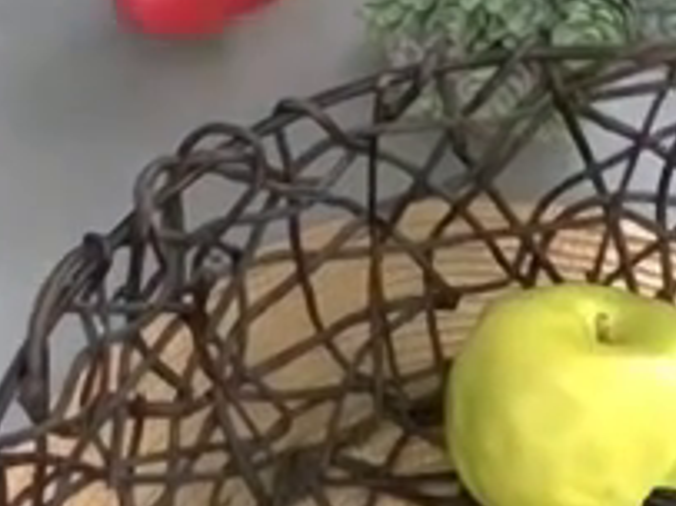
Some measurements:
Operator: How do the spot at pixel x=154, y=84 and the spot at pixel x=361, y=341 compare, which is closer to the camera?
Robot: The spot at pixel x=361, y=341.
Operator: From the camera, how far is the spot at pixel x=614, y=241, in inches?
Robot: Approx. 13.3 inches.
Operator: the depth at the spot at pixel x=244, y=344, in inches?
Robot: Approx. 12.4 inches.
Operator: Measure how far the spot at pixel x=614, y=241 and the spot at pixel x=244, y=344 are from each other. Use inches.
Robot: Approx. 4.6 inches.
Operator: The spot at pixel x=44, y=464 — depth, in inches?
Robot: Approx. 9.7 inches.
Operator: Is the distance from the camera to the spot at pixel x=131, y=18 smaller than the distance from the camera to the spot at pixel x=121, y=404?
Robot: No.
